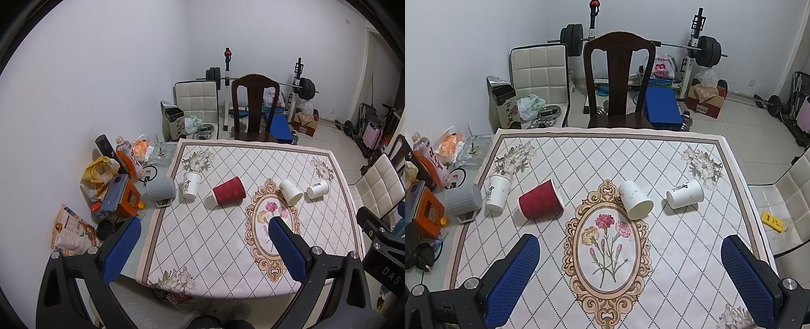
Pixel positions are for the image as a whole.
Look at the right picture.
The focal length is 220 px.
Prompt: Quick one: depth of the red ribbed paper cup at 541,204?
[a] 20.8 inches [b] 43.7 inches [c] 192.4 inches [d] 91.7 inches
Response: a

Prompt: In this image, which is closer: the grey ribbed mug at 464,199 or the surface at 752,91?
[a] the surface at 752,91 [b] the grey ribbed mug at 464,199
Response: b

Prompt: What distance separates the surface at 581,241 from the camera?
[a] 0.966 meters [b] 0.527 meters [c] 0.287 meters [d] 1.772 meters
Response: b

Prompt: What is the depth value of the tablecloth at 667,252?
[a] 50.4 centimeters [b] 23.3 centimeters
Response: a

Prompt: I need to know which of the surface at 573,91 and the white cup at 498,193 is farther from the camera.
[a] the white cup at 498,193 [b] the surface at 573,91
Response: b

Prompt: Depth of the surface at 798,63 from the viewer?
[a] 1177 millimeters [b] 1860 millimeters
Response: b

